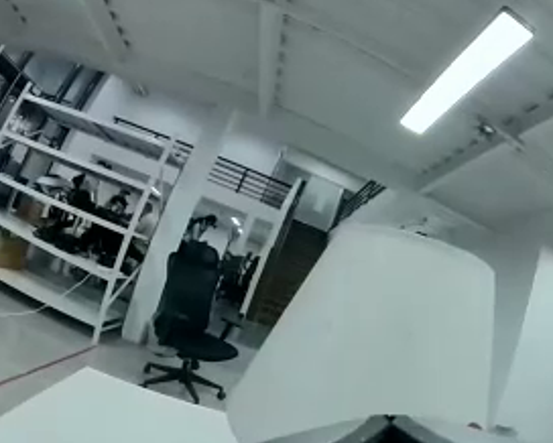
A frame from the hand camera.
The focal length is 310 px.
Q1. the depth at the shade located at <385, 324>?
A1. Estimated at 17cm.

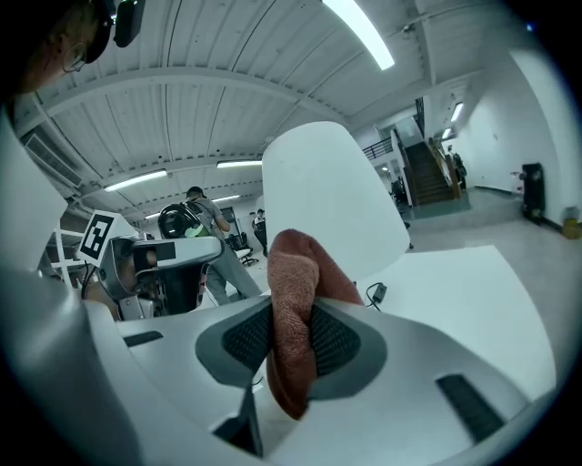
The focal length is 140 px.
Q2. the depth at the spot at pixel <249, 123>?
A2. Estimated at 205cm.

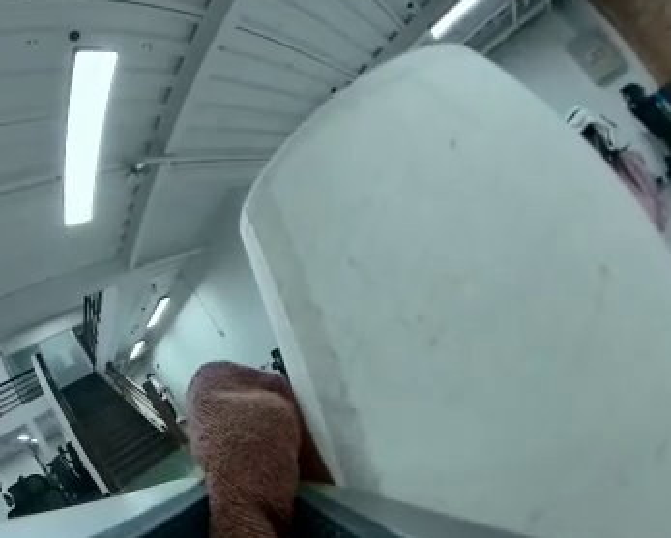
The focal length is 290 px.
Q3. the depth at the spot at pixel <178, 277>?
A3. Estimated at 427cm.

